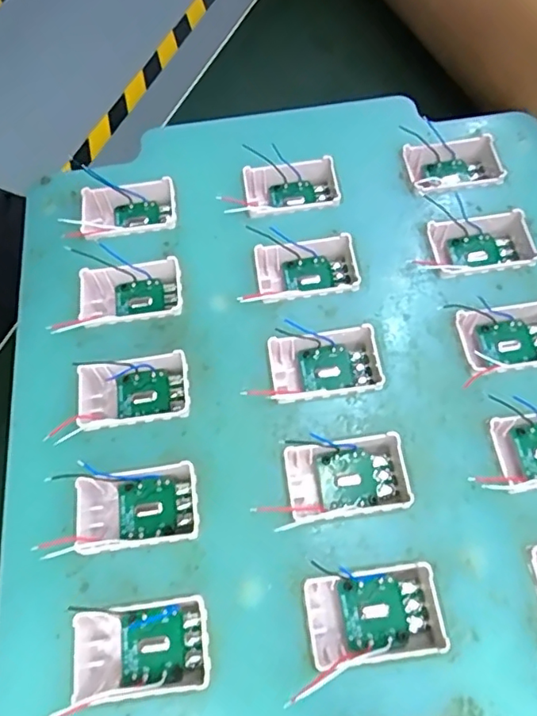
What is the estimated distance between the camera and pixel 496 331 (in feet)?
0.530

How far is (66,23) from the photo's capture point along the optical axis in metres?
1.637

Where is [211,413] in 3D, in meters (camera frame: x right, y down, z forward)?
(-0.016, 0.015, 0.149)

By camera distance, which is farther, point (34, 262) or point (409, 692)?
point (34, 262)

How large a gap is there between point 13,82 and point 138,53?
0.521 metres

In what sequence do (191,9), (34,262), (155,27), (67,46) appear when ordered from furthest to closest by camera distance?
(67,46), (155,27), (191,9), (34,262)

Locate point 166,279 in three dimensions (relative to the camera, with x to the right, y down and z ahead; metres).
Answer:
(-0.033, -0.026, 0.172)

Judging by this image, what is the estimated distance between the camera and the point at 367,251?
164 mm

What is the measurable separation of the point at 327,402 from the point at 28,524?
0.085 meters

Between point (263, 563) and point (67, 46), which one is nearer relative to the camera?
point (263, 563)

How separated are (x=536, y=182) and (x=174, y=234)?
0.392ft

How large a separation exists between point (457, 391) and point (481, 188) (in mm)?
71

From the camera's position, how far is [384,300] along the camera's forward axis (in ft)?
0.523

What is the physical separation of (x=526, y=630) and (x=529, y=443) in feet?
0.154

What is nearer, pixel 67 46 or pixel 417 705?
pixel 417 705

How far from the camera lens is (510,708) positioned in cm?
12.2

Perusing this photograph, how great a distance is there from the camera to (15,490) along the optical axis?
14.3 centimetres

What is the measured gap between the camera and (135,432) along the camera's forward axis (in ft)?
0.485

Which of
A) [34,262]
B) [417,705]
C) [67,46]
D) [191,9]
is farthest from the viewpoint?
[67,46]

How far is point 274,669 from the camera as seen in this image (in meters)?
0.127

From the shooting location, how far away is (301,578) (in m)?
0.132

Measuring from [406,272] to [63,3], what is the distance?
6.454 feet

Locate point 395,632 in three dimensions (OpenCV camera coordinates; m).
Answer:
(0.031, 0.067, 0.136)
